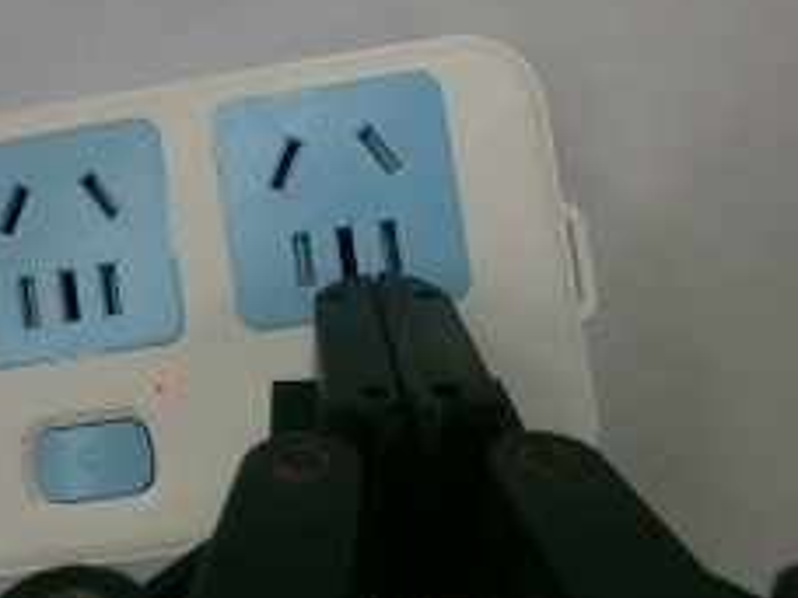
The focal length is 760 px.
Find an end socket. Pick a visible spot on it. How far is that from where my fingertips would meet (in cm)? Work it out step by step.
Where the fingertips would meet: at (380, 337), depth: about 11.4 cm
End socket: at (337, 201), depth: about 11.2 cm
Forward = object depth - fingertip depth = 11.2 - 11.4 = -0.2 cm
Right of the fingertips: about -0.6 cm
Down from the fingertips: about -2.0 cm
Total distance = sqrt(forward^2 + right^2 + down^2) = sqrt((-0.2)^2 + (-0.6)^2 + (-2.0)^2) = 2.1 cm
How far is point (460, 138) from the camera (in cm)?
11.1
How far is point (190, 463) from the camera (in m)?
0.113
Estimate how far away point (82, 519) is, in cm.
11.4
